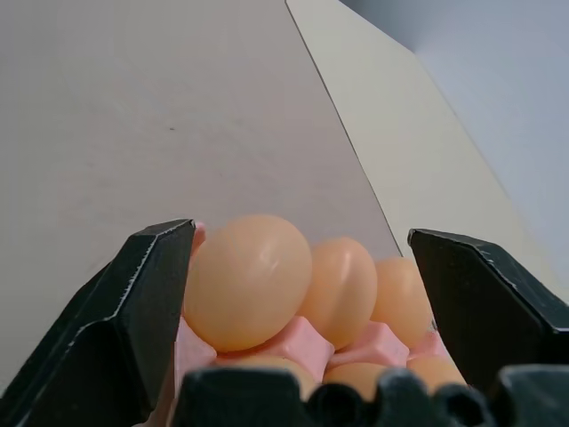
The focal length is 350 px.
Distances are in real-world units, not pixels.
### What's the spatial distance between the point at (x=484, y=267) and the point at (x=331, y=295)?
About 6.3 centimetres.

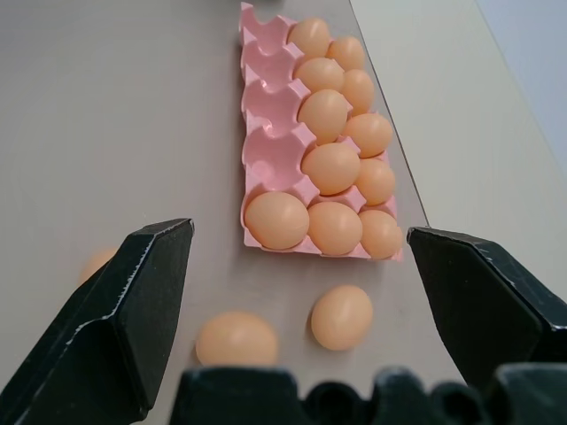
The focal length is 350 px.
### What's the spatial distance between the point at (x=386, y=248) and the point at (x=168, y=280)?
About 21.2 centimetres.

